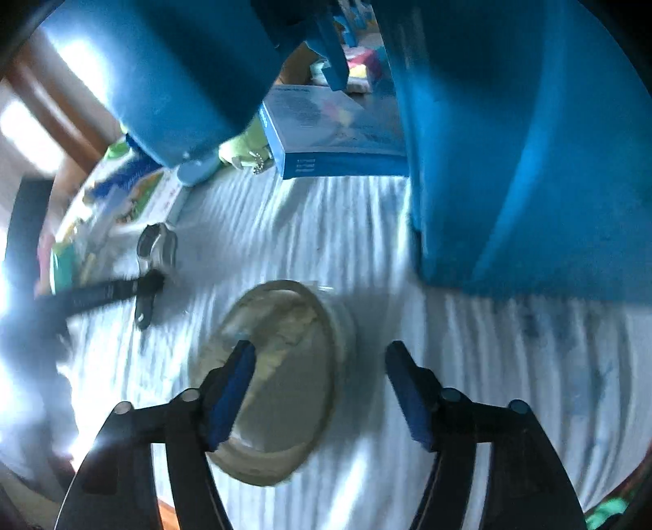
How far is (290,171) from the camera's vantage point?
140mm

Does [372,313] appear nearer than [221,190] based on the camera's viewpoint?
Yes

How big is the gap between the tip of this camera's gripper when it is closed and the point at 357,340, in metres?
0.022

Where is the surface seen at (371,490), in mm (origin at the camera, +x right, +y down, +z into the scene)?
(28, 118, 100)

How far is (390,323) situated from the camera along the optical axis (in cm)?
13.6

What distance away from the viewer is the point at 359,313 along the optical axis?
14.4 centimetres

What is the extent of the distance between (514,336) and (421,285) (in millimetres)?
67

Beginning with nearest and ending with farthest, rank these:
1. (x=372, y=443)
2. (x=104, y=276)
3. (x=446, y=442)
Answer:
(x=446, y=442)
(x=372, y=443)
(x=104, y=276)

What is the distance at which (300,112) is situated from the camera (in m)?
0.167

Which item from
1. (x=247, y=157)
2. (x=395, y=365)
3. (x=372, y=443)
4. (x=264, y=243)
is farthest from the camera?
(x=247, y=157)

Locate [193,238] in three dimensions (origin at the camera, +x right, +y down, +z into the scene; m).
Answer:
(-0.118, -0.036, 0.211)

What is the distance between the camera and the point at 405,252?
0.148 m

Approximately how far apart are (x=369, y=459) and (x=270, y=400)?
0.217 ft

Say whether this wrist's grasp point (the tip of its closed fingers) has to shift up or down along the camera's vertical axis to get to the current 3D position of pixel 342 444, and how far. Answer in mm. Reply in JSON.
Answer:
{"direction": "down", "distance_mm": 55}

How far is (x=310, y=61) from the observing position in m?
0.215

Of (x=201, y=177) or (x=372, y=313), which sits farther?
(x=201, y=177)

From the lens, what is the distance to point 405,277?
14.3 cm

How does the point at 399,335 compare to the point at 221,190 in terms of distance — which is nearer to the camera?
the point at 399,335

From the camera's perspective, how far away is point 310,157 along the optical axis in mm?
136

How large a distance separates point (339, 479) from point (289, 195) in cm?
20.3

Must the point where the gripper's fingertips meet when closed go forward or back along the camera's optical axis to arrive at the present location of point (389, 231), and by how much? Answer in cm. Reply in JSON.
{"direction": "forward", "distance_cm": 2.9}

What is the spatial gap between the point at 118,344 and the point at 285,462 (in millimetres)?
223

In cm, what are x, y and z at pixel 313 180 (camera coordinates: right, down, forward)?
(-0.6, -8.0, 19.5)

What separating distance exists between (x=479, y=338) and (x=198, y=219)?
0.812ft

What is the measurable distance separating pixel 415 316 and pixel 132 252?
12.08 inches

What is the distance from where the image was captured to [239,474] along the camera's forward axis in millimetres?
83

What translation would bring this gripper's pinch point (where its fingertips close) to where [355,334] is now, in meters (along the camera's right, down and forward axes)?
(0.018, -0.005, 0.007)
